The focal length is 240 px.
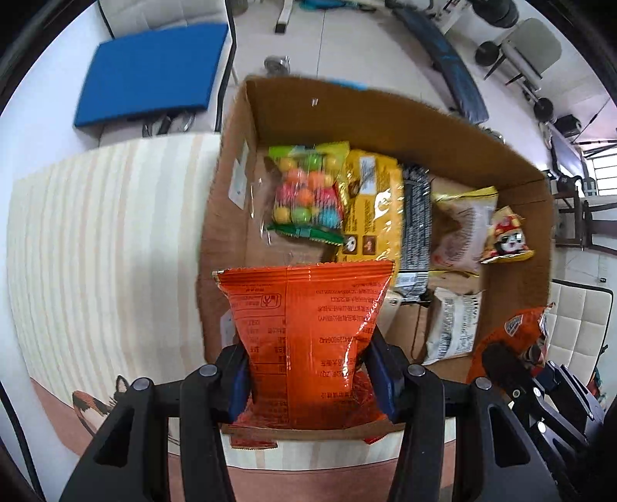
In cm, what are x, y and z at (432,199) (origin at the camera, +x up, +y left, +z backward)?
(5.9, -12.2, -21.3)

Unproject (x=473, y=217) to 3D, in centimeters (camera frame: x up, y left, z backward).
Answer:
(3.8, -15.6, -18.7)

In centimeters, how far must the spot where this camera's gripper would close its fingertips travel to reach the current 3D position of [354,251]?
9.0

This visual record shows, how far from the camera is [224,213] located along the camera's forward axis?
146mm

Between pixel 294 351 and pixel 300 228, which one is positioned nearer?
pixel 294 351

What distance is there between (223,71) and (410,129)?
631mm

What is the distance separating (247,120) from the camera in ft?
0.495

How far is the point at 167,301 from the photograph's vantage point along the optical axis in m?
0.230

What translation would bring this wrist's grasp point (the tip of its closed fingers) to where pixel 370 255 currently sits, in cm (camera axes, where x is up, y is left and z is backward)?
(3.7, -5.1, -7.1)

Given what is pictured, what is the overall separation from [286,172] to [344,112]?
0.240ft

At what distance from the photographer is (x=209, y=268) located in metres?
0.133

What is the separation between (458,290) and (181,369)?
356 millimetres

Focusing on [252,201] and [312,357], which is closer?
[312,357]

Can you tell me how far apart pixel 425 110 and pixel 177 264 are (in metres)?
0.272

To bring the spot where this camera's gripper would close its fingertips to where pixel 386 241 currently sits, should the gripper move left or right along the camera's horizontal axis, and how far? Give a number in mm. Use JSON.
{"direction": "right", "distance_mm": 67}

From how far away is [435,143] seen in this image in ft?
0.569

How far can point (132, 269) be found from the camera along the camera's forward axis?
0.725 feet

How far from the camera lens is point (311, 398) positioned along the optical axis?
0.084 meters

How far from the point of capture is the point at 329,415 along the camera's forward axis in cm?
8.3

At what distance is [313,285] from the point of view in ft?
0.300

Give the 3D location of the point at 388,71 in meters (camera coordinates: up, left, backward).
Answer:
(1.033, -0.430, -0.969)

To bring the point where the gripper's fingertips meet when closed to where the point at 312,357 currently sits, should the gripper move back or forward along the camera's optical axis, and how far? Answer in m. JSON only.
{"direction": "back", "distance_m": 0.044}

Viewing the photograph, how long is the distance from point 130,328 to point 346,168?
30.8 centimetres

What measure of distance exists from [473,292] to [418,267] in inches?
4.86
